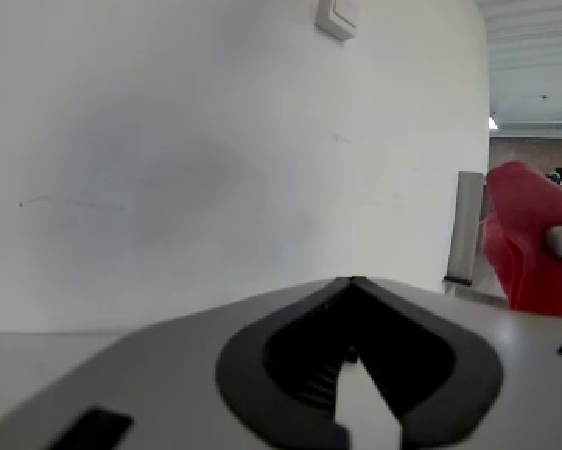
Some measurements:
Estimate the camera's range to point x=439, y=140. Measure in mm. Estimated at 755 mm.
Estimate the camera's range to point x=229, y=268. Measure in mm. Estimated at 407 mm.
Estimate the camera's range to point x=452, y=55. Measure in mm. Estimated at 715 mm.
